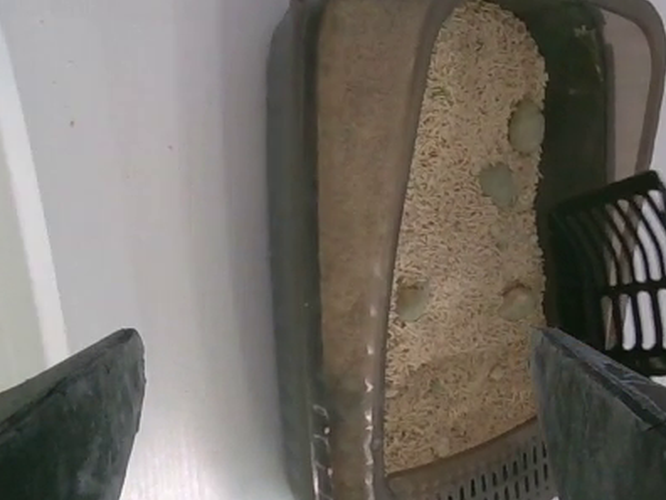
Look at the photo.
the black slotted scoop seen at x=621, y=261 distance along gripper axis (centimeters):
17.7
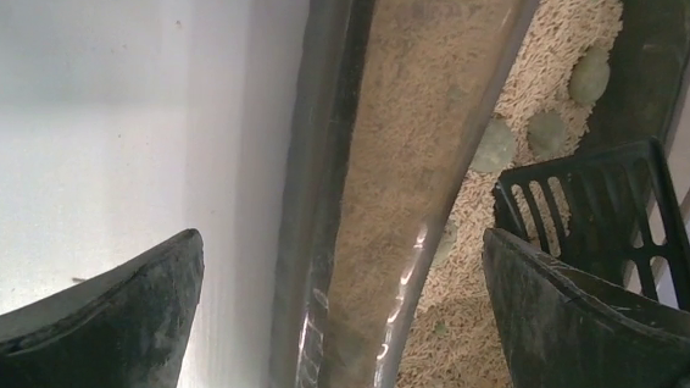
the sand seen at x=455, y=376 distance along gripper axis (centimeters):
2.4
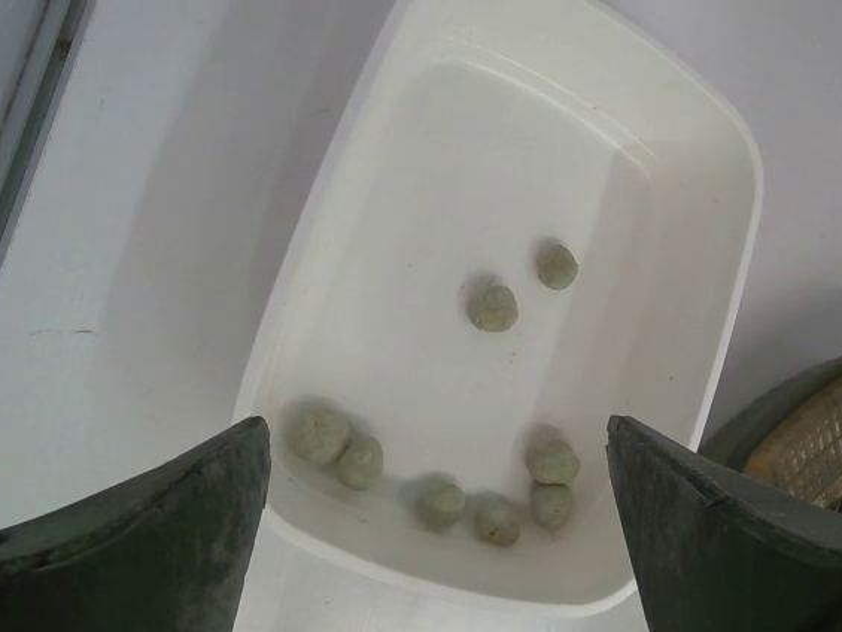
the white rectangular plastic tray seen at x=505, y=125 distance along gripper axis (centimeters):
31.0
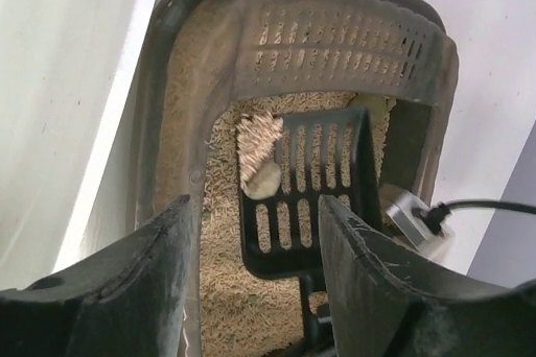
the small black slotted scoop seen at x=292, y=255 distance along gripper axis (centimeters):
4.9
